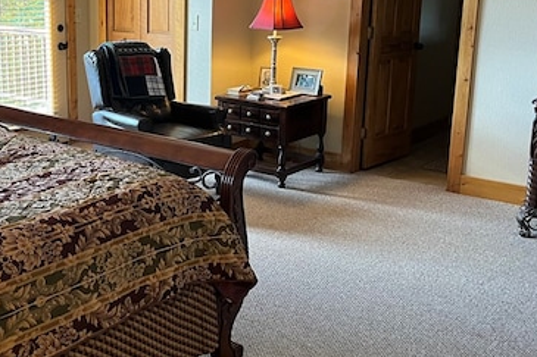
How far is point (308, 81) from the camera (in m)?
5.37
